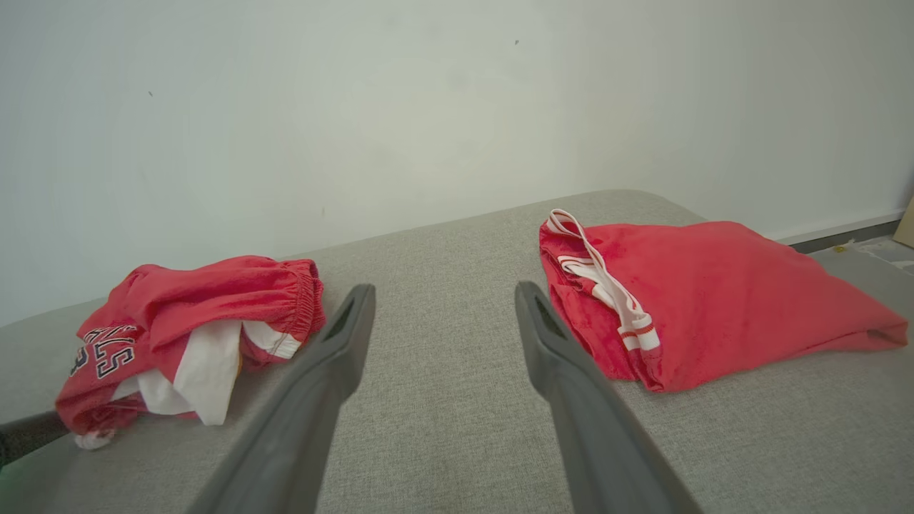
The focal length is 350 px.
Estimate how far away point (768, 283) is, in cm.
23.6
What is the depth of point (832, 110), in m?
0.60
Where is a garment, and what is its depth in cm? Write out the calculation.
Pixel: (186, 323)
Edges: (175, 271), (203, 422)
Span in the image = √((203 − 175)² + (422 − 271)²) = 154 px
Physical span ≈ 10.3 cm
Depth = focal length × physical span ÷ span in the image = 350 × 10.3 ÷ 154 = 23.4 cm
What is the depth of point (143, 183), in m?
0.58
